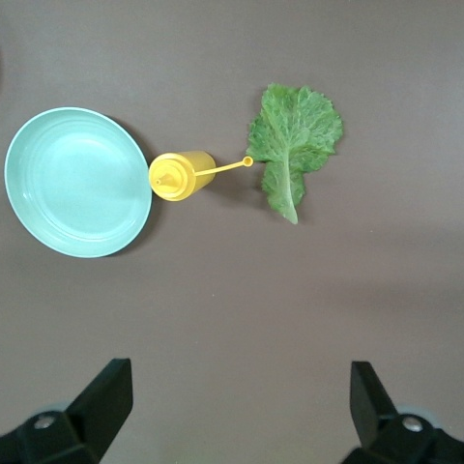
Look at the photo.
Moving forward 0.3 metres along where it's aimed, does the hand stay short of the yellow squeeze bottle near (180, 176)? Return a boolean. false
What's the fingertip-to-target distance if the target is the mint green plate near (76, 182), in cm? The straight-line distance between the gripper tips and the mint green plate near (76, 182) is 44.8 centimetres.
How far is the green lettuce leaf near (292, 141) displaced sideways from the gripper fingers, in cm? The horizontal offset in the image from the tool tip to the green lettuce leaf near (292, 141) is 4.3 centimetres to the right.
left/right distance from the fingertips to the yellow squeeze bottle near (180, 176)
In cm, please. The left/right displacement of the yellow squeeze bottle near (180, 176) relative to the tool tip is 7.2 centimetres to the left.
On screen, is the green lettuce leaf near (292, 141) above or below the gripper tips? In the 2D image, the green lettuce leaf near (292, 141) is above the gripper tips.
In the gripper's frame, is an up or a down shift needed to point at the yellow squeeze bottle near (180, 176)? In the tool frame, the vertical direction toward the yellow squeeze bottle near (180, 176) is up.
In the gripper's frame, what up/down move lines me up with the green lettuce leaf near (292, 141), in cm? The TCP, moving up or down in gripper coordinates to center on the green lettuce leaf near (292, 141), needs to go 13.9 centimetres up.
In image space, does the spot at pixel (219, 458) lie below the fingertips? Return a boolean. True.
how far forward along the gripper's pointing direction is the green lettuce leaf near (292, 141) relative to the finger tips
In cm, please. Moving straight along its axis, the tool tip reaches the level of the green lettuce leaf near (292, 141) after 32.6 centimetres.
